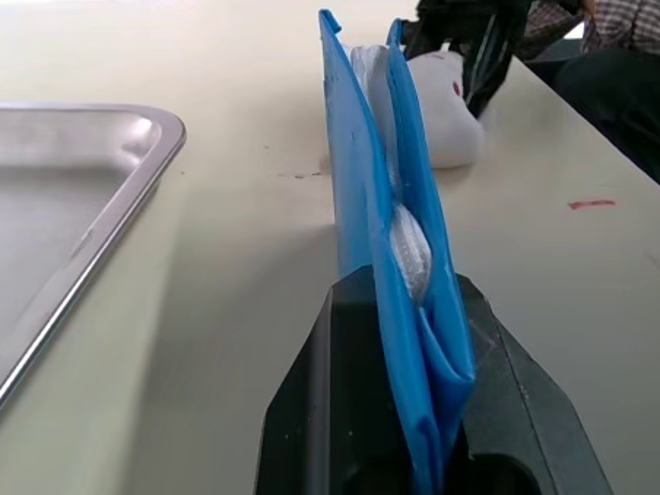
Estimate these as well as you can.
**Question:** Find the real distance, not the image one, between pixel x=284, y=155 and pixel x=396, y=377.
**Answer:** about 244 millimetres

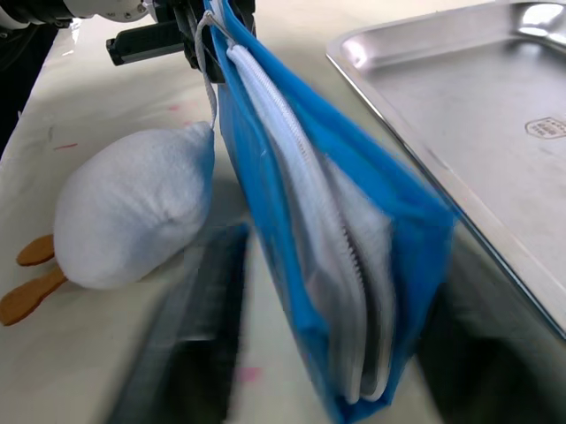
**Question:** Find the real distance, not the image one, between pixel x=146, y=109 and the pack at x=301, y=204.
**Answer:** about 245 millimetres

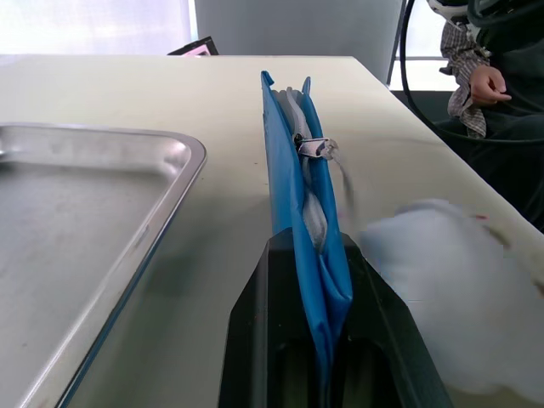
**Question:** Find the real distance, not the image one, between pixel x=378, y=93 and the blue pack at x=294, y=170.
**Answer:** about 433 millimetres

